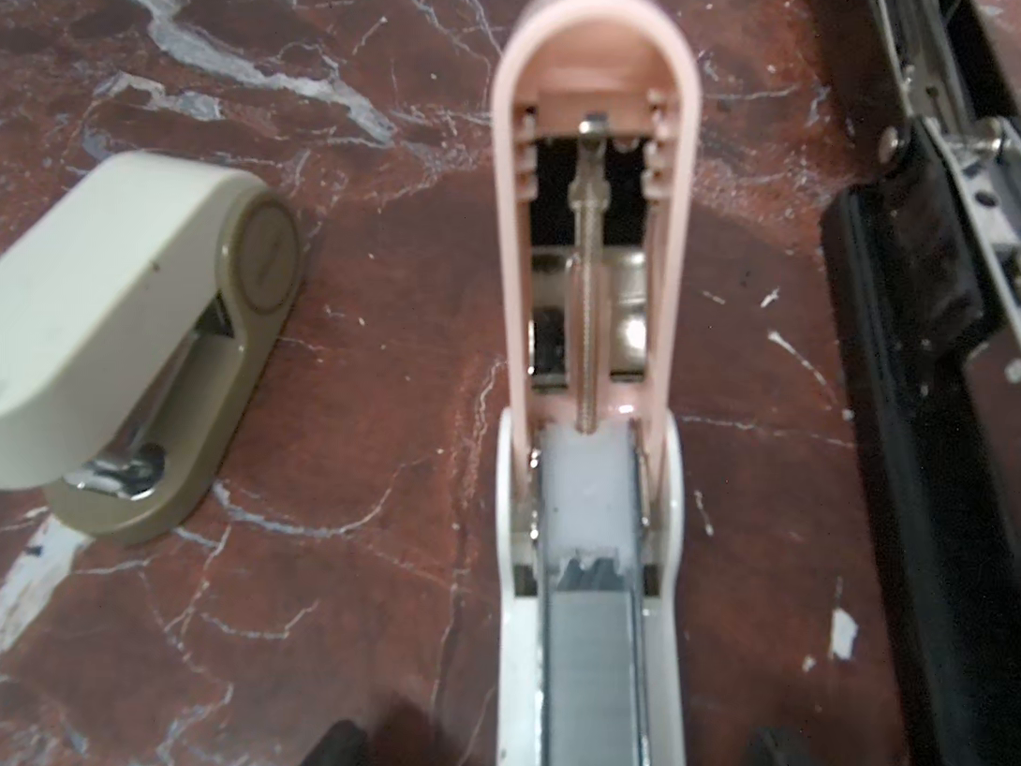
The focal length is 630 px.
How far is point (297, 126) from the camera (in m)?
0.16
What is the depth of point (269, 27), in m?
0.18
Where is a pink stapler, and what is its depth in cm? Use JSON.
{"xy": [599, 88], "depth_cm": 6.6}
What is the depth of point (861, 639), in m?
0.11
